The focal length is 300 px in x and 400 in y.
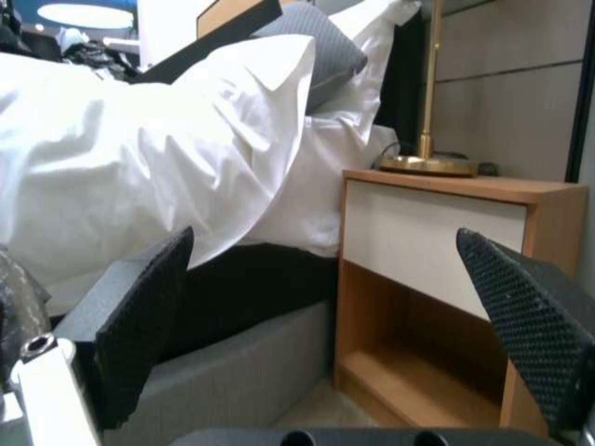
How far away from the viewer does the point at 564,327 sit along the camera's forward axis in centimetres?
7.6

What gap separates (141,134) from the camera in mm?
442

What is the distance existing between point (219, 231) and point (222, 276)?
3.67 inches

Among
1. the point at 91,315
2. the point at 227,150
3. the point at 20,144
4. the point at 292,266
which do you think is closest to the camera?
the point at 91,315

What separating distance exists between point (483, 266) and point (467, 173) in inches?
30.87

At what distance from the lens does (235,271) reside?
60.1 cm

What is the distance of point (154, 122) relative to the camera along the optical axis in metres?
0.453

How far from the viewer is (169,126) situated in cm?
46.3

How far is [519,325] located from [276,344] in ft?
2.152

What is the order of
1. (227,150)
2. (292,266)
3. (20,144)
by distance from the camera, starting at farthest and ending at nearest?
1. (292,266)
2. (227,150)
3. (20,144)

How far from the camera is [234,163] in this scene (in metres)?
0.503

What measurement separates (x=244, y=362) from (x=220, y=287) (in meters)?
0.142

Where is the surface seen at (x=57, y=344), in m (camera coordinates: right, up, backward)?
(-0.055, -0.021, -0.068)

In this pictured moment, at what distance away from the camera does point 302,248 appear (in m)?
0.731

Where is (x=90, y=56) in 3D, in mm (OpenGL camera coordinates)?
(-645, 387, -928)

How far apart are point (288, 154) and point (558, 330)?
49.2 cm

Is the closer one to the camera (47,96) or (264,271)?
(47,96)

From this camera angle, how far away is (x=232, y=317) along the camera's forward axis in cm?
61.8

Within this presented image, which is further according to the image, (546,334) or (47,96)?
(47,96)

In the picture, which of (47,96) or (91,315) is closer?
(91,315)

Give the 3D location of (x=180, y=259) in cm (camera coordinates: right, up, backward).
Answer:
(-4.3, -1.0, -10.9)

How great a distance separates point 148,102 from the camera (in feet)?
1.512

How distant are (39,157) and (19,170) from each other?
0.022 meters
